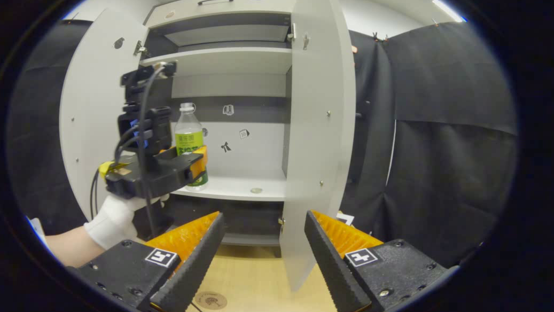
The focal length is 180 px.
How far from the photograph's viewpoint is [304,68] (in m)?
0.282

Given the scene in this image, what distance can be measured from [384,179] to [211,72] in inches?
48.21

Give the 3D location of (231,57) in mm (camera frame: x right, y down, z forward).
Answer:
(-126, -321, 403)

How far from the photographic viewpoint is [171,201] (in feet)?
2.087

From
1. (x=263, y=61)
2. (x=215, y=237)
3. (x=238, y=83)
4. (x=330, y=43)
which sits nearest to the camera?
(x=215, y=237)

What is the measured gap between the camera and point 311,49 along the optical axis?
0.755ft

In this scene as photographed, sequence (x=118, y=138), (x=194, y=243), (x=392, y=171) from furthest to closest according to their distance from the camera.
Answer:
(x=392, y=171), (x=118, y=138), (x=194, y=243)

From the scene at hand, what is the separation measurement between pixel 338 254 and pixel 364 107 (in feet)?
3.463

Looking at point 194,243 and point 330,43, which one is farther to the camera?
point 330,43

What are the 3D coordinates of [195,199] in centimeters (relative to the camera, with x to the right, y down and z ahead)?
(-36.2, 22.7, 69.2)

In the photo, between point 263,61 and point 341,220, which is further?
point 341,220

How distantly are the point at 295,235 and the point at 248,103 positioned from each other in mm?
517

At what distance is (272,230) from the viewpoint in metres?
0.571

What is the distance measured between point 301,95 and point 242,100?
0.346 metres

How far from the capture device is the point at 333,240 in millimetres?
98

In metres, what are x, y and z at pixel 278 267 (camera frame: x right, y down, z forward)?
(0.015, 0.457, 0.492)

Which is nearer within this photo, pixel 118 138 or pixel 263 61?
pixel 118 138

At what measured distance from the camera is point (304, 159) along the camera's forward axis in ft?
0.972

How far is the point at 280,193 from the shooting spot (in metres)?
0.455

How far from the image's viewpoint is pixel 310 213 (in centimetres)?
14.3

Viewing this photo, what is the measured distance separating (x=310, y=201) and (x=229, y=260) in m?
0.509

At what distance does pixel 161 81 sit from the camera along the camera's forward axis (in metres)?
0.469

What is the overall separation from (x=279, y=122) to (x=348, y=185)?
2.357ft
